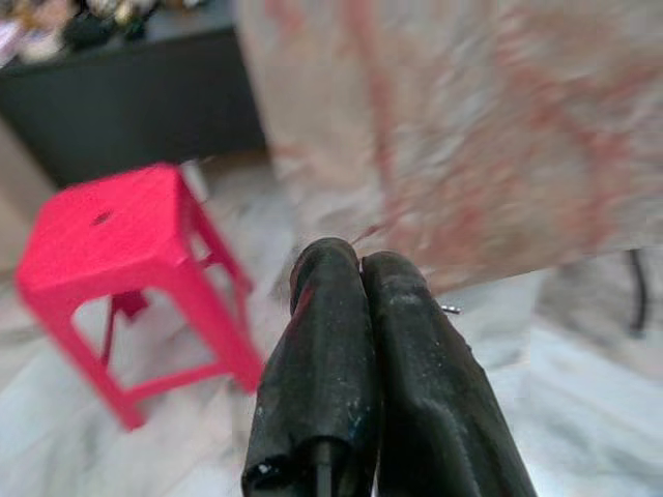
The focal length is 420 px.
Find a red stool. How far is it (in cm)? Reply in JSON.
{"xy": [114, 235], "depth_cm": 68.3}
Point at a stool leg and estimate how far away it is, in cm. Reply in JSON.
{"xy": [192, 290], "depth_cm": 69.8}
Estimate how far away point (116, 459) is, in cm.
86.0
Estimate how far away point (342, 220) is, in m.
0.603
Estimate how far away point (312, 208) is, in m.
0.581
